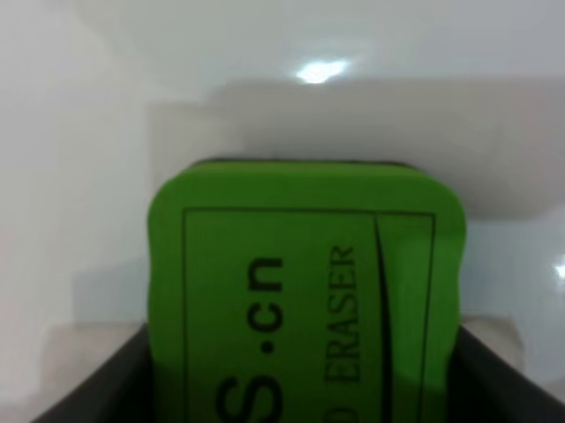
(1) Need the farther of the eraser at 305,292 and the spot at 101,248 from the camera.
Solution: The spot at 101,248
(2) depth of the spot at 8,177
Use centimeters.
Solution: Around 12 cm
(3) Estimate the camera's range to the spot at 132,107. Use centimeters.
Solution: Around 12 cm
